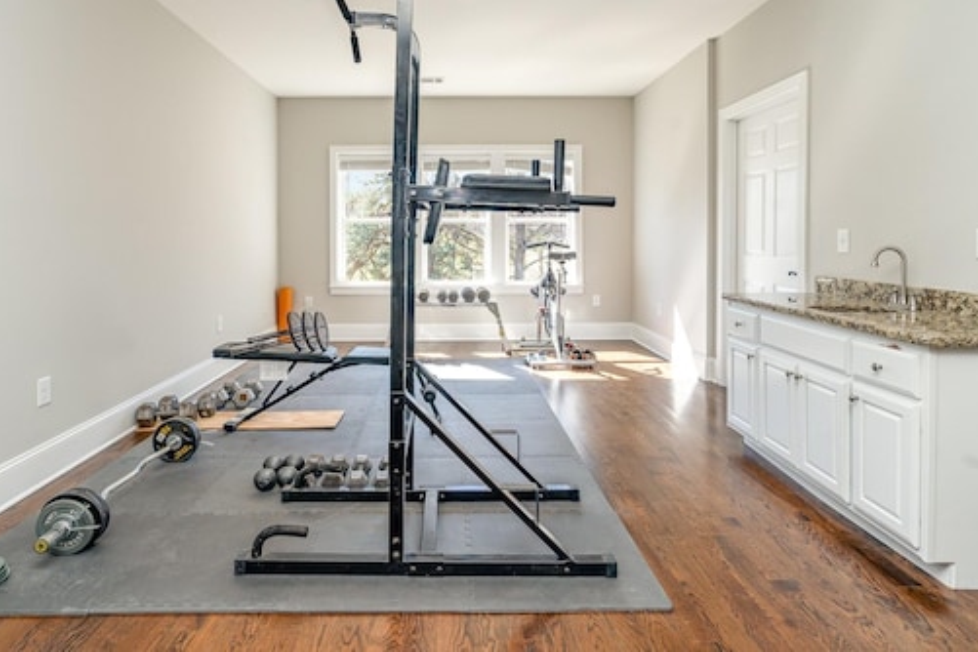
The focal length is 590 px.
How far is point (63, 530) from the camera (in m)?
2.121
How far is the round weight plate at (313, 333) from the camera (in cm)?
321.9
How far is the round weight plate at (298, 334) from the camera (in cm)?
318.4
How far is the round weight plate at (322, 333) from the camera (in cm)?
329.1
